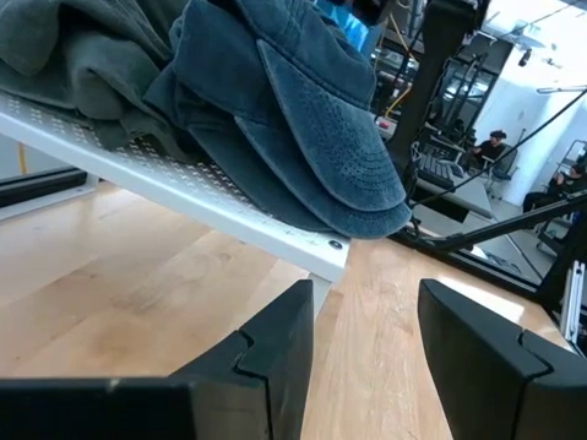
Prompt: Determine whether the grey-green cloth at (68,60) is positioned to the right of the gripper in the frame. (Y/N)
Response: N

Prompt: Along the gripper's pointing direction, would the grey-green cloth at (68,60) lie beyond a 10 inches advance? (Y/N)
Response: N

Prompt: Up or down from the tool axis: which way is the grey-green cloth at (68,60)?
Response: up

